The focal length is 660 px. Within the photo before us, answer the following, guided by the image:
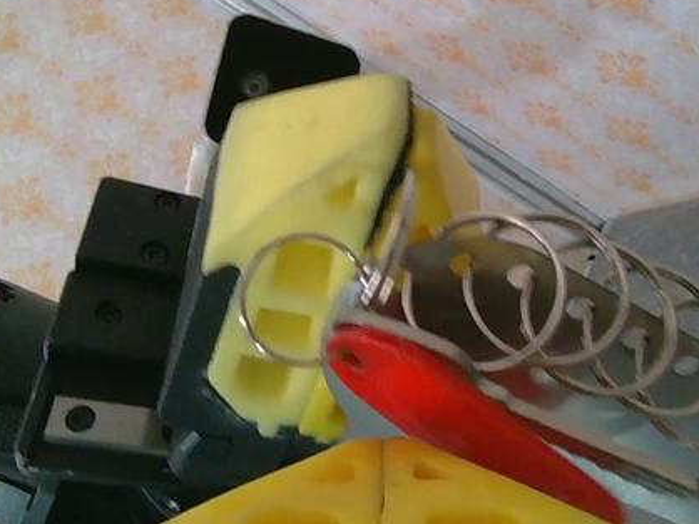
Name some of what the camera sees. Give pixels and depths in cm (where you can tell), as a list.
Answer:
- keyring (584,359)
- red key (457,405): 8.7 cm

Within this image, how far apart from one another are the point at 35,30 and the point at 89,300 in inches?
27.98

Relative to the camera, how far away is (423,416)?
91 mm

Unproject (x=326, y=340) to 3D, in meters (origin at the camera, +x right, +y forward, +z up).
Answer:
(-0.003, 0.097, -0.011)

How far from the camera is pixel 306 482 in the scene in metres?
0.08

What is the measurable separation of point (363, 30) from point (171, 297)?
62.3cm

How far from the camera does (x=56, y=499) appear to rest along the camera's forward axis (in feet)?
0.76

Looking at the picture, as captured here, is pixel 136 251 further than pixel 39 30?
No

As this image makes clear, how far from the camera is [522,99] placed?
0.67m

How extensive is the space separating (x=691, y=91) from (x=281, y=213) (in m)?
0.52

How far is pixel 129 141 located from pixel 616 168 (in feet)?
1.78

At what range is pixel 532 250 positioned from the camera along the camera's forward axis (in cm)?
9.3

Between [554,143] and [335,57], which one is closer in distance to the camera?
[335,57]

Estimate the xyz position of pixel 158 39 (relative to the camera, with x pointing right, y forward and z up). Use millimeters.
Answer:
(-224, 763, 261)

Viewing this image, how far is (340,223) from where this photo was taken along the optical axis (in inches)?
3.92

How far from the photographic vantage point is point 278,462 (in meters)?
0.13

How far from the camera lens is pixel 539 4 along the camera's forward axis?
518mm

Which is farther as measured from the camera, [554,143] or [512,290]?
[554,143]
